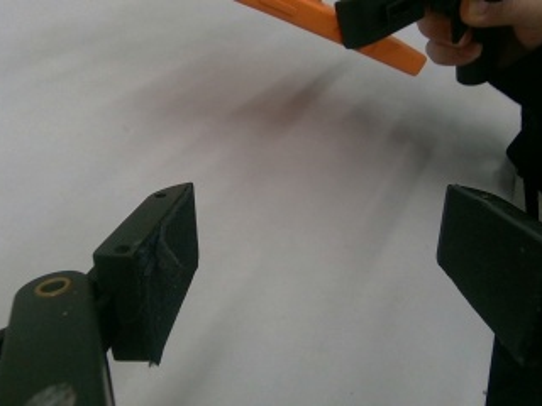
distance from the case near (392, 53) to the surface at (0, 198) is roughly 0.20 metres
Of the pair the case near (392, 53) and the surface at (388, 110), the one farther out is the surface at (388, 110).
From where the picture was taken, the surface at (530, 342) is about 0.07 metres away.
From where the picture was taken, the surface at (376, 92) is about 0.33 metres away.
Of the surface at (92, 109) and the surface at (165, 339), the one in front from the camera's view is the surface at (165, 339).
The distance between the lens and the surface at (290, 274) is 0.20 metres.
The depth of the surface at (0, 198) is 0.17 metres.
